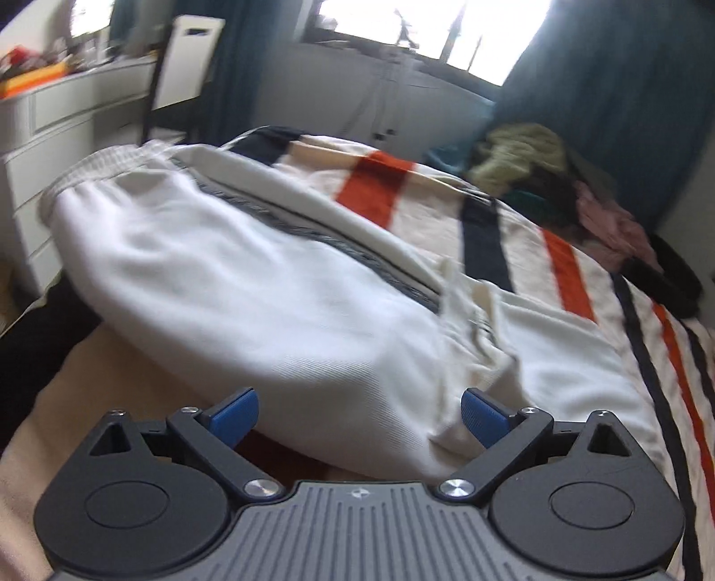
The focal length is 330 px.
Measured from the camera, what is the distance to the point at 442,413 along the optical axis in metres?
0.229

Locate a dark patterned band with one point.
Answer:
[340, 242]

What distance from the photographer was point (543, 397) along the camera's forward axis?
273 mm

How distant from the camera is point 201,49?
863mm

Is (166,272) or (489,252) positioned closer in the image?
(166,272)

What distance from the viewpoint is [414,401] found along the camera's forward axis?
0.728 ft

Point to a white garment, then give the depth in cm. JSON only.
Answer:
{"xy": [250, 286], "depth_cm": 23.5}

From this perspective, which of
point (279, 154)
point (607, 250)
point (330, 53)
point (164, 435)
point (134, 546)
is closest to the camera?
point (134, 546)

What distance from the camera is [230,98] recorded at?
55.25 inches

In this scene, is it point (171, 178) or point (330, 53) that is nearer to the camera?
point (171, 178)

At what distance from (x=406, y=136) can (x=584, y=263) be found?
124.7 cm

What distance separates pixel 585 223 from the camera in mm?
1178

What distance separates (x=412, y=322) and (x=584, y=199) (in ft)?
4.561

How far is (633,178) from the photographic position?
136.1 cm

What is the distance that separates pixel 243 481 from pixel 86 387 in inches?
7.96

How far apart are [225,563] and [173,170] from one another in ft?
1.187

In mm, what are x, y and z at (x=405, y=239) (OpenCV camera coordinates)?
(63, -105, 470)

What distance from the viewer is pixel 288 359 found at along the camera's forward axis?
192 millimetres

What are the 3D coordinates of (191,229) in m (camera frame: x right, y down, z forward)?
(-0.138, -0.067, 0.241)
